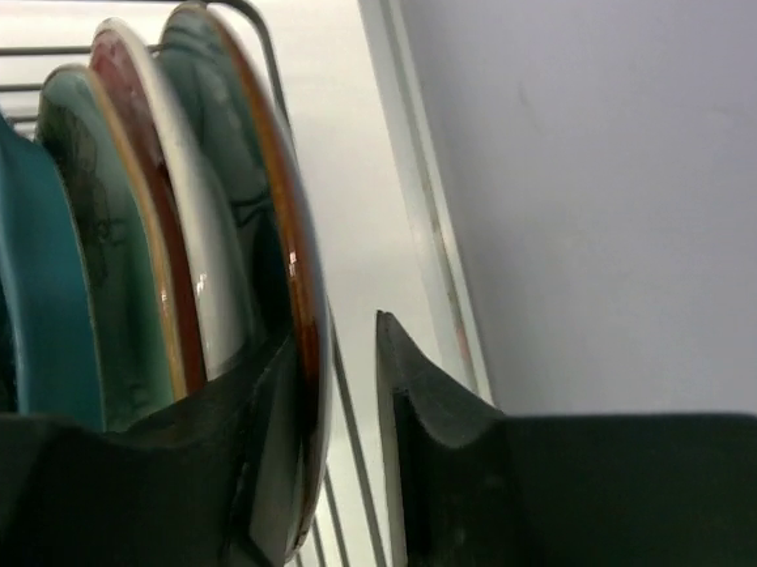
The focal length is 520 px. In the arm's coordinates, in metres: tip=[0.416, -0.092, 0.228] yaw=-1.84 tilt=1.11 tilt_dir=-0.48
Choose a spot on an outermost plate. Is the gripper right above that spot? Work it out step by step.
Outermost plate: at (292, 267)
Where the gripper would land: (235, 343)
Gap right in the picture: about -0.021 m (measured in the arm's xy plane; from this camera angle, the point appears right of the landing spot)
Gap up in the picture: about 0.012 m
Picture right, in the arm's axes = (cos(yaw), sin(yaw)) = (cos(-1.84), sin(-1.84)) = (-0.266, -0.964)
Picture up, in the arm's axes = (-sin(yaw), cos(yaw)) = (0.964, -0.266)
Move = gap right * picture right + gap up * picture up = -0.021 * (-0.266, -0.964) + 0.012 * (0.964, -0.266) = (0.017, 0.017) m
Target = tip + move = (0.416, -0.092) + (0.017, 0.017) = (0.433, -0.075) m
Length of the move = sqrt(0.017^2 + 0.017^2) = 0.024 m
Lined up (within 0.02 m)? 0.024 >= 0.02, so no
